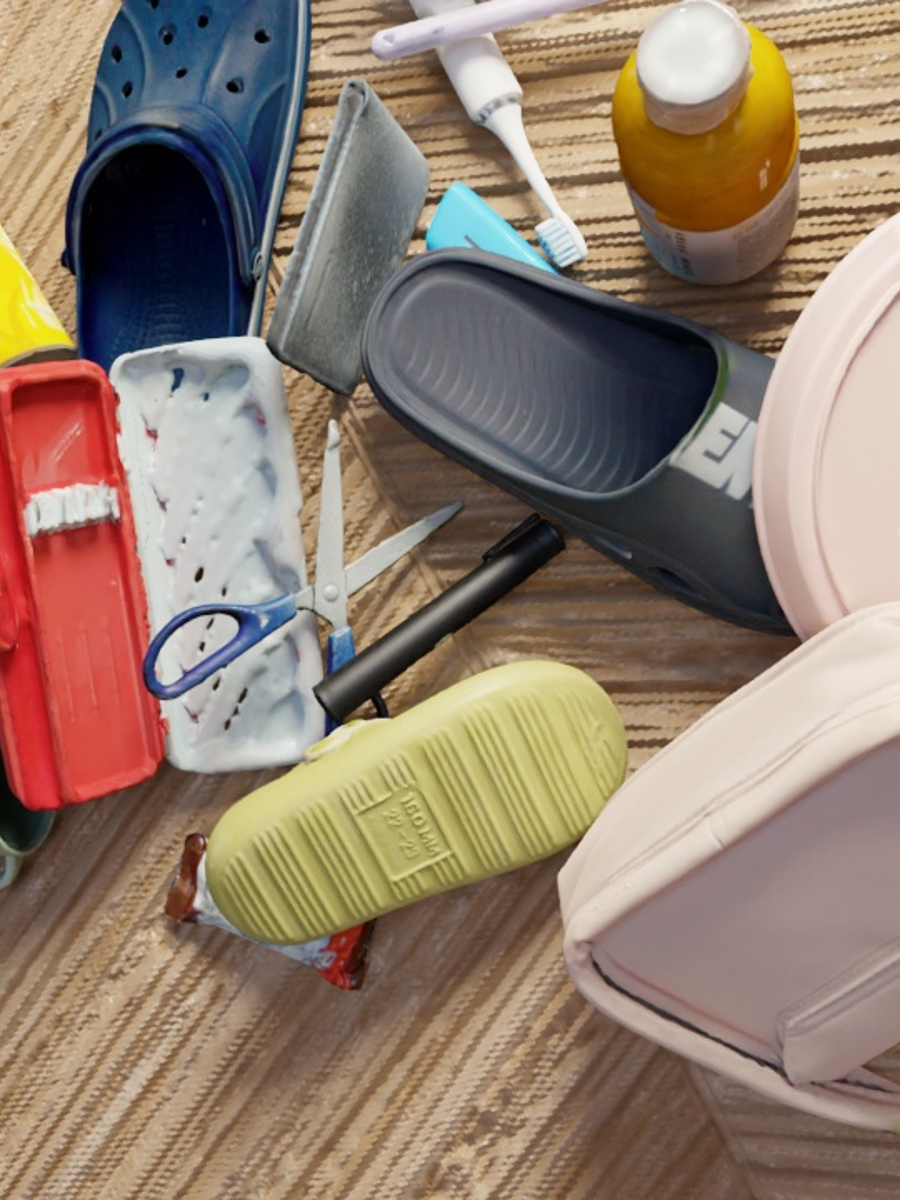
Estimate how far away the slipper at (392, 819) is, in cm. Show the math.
Edge pixels: (205, 886), (623, 723)
Real size across the view ≈ 19.5 cm
Size in the image = √((623 - 205)² + (886 - 723)²) = 449 px
Focal length ≈ 1530 px
Distance = focal length · real size / size in the image = 1530 · 19.5 / 449 = 66.4 cm
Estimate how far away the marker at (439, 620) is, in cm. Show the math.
Edge pixels: (322, 710), (556, 527)
Real size across the view ≈ 13.3 cm
Size in the image = √((556 - 322)² + (710 - 527)²) = 297 px
Distance = focal length · real size / size in the image = 1530 · 13.3 / 297 = 68.5 cm
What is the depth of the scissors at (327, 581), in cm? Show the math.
Edge pixels: (340, 442), (143, 680)
Real size across the view ≈ 14.0 cm
Size in the image = √((340 - 143)² + (680 - 442)²) = 309 px
Distance = focal length · real size / size in the image = 1530 · 14.0 / 309 = 69.3 cm
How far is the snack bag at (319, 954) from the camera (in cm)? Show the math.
Edge pixels: (176, 871), (369, 950)
Real size across the view ≈ 9.8 cm
Size in the image = √((369 - 176)² + (950 - 871)²) = 209 px
Distance = focal length · real size / size in the image = 1530 · 9.8 / 209 = 71.7 cm
